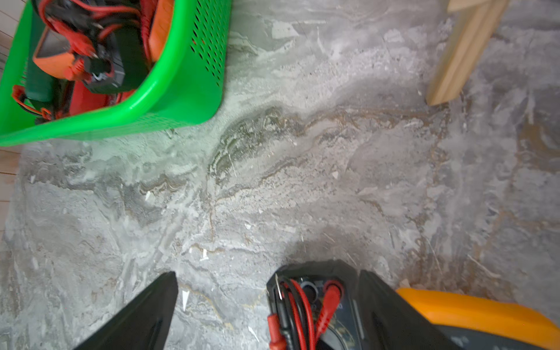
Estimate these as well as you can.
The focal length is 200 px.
Operator: Relative to where the yellow-orange-cased multimeter at pixel column 472, row 312 is, is the bright green perforated plastic basket at pixel column 187, row 100 farther from the lens or closer to it?
Robot: Farther
Operator: To put the bright green perforated plastic basket at pixel column 187, row 100 where the yellow-orange-cased multimeter at pixel column 472, row 312 is, should it go right or left in the photo?
Robot: Right
Operator: To get to the bright green perforated plastic basket at pixel column 187, row 100, does the yellow-orange-cased multimeter at pixel column 472, row 312 need to travel up or down in the frame?
Robot: Up
